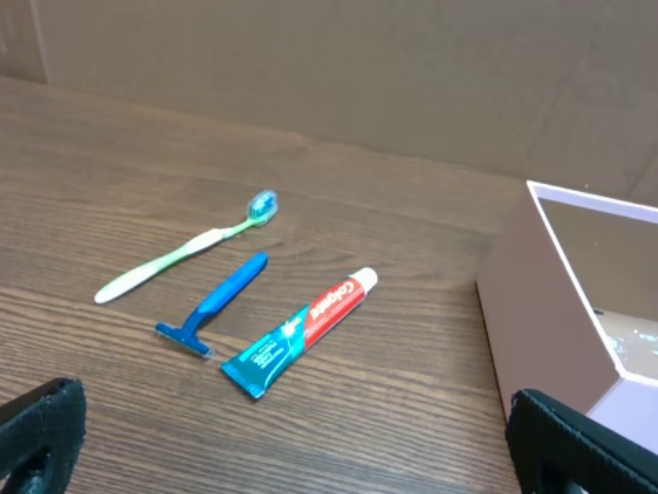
the point at <288, 107> camera range: 59 cm
the point at <551, 183> → the point at <407, 136> length: 21 cm
the point at <126, 432> vs the point at <407, 136> closest: the point at <126, 432>
the point at <396, 155> distance to camera: 61 cm
far object the point at <291, 154> vs the point at <372, 390>: the point at <291, 154>
true distance the point at <291, 154> to the point at <288, 107>: 8 cm
